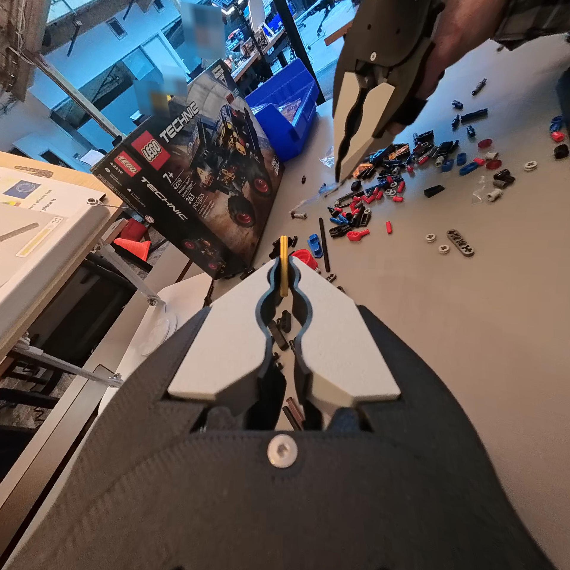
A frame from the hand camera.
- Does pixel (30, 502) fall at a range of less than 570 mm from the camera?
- yes
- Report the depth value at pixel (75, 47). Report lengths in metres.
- 4.955 m
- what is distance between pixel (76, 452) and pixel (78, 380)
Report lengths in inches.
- 6.7 in
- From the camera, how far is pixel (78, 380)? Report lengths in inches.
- 17.8 in
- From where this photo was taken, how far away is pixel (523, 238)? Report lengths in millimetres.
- 176 mm
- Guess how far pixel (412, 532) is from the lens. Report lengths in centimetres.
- 3.9 cm
